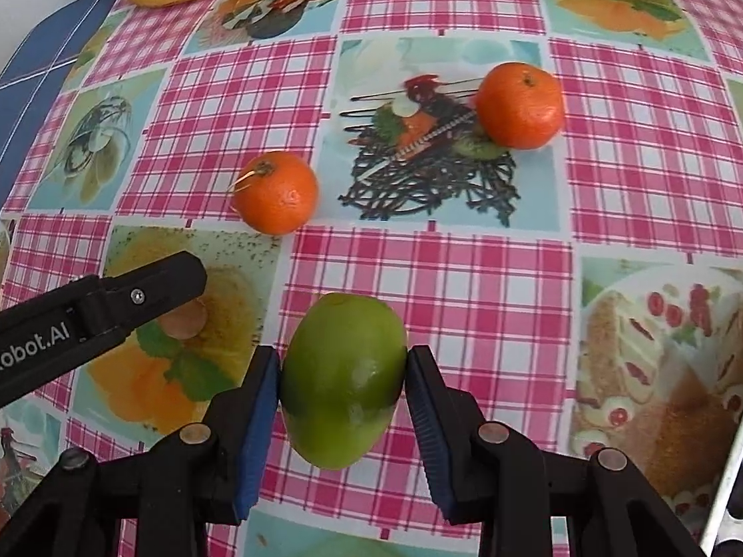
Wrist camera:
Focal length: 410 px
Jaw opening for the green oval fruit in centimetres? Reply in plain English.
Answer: Edge to edge, the green oval fruit spans 3.3 centimeters.
